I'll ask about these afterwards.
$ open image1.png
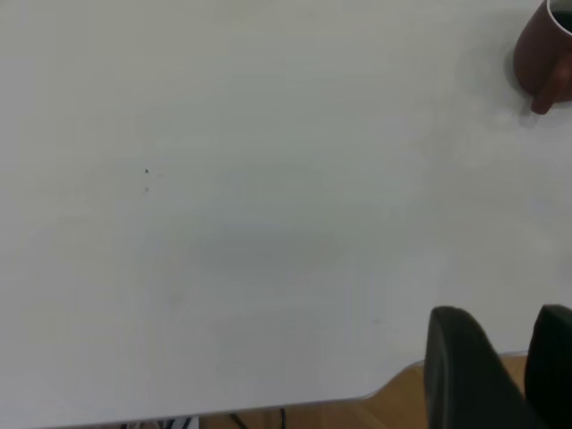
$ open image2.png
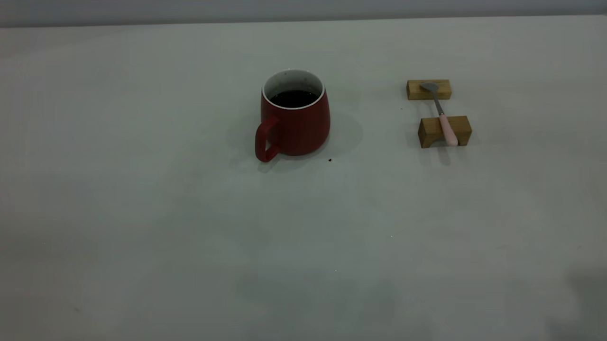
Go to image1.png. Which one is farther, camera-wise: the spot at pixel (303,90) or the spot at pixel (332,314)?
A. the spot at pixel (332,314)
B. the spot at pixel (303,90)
B.
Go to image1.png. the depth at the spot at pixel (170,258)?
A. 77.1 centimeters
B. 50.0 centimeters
B.
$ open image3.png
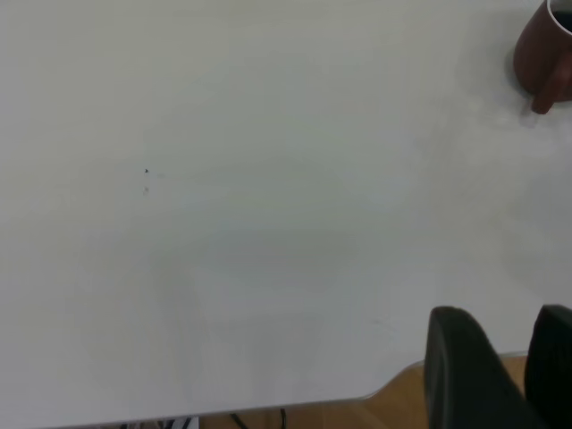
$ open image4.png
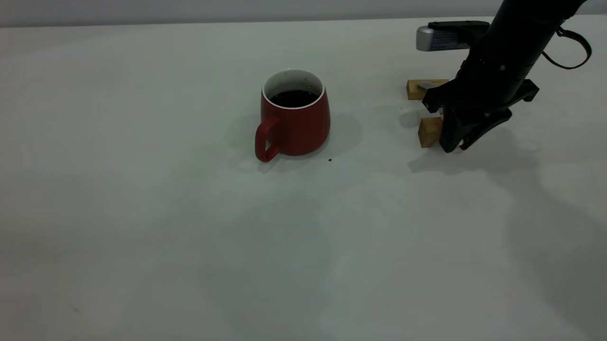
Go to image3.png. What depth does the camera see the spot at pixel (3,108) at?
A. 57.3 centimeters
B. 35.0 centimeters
A.
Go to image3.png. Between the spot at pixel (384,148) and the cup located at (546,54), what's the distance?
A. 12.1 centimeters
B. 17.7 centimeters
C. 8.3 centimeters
B.
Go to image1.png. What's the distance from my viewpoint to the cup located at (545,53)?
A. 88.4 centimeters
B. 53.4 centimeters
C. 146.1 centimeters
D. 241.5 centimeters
B.
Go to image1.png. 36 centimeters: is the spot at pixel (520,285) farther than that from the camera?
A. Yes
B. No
A.
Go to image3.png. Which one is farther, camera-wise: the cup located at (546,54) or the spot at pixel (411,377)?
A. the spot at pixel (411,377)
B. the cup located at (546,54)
B.
